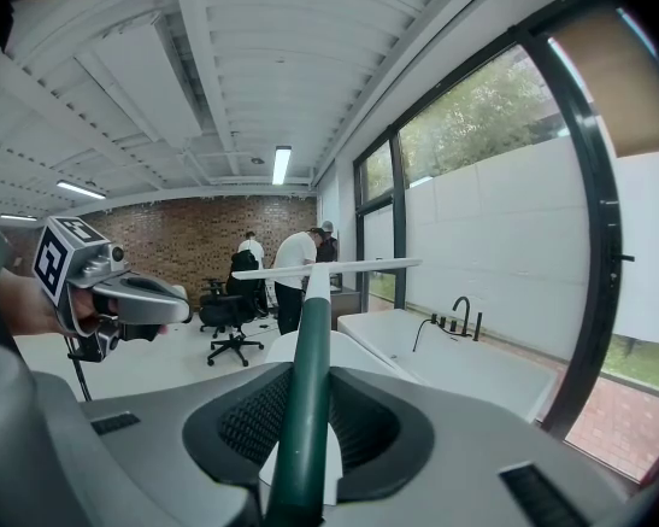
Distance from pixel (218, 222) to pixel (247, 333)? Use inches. 98.5 in
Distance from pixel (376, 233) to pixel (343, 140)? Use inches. 52.2 in
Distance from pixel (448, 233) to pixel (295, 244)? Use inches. 54.4 in
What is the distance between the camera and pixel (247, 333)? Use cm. 244.5 cm
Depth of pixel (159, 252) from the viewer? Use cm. 309.7 cm
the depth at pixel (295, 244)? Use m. 1.776 m
